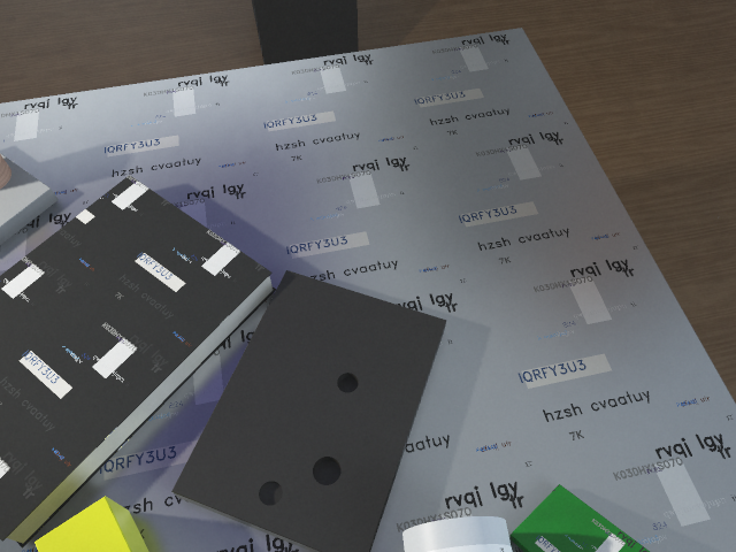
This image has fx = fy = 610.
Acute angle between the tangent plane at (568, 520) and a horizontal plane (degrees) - 24°
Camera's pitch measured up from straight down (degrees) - 32°
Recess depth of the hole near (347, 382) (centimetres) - 0.9 cm
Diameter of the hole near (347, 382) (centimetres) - 1.5 cm
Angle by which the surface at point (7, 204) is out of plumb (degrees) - 90°
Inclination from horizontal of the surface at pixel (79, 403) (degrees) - 0°
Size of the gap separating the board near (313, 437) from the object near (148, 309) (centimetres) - 0.6 cm
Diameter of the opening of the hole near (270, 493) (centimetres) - 1.6 cm
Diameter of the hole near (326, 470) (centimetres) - 1.9 cm
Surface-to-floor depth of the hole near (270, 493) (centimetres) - 0.5 cm
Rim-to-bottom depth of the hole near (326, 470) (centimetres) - 1.0 cm
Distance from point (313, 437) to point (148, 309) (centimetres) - 16.0 cm
